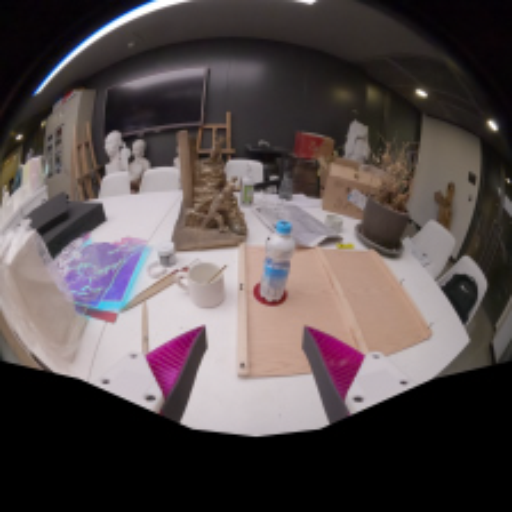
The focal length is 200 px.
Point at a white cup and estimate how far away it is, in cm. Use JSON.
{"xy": [204, 293], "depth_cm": 43.8}
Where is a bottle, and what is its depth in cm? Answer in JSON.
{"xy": [280, 248], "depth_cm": 40.4}
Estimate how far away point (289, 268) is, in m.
0.447
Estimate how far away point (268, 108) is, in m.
2.041
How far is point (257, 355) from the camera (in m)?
0.373
